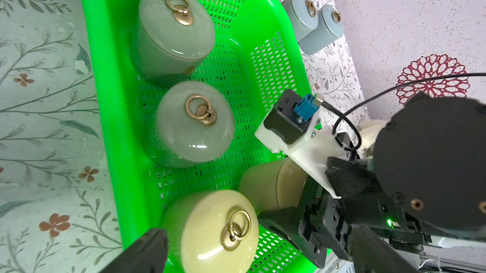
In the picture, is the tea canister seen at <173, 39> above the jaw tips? yes
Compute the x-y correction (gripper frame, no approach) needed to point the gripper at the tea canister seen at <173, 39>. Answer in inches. left by 3.4 inches / up by 2.6 inches
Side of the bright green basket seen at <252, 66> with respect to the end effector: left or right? left
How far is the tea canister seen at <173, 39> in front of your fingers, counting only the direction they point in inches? 5.8 inches
